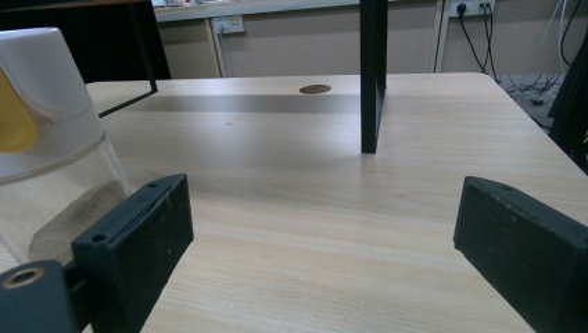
Q: Who's farther from the camera here, the spot at pixel (530, 131) or the spot at pixel (357, 254)?
A: spot at pixel (530, 131)
Q: So how far away from us is the spot at pixel (540, 106) in this picture in cm? Just the number.
A: 132
Q: depth from camera for the spot at pixel (469, 46)
In cm, please. Just the number.
A: 129
Q: Range to the spot at pixel (319, 57) in cm? Just the number.
A: 143
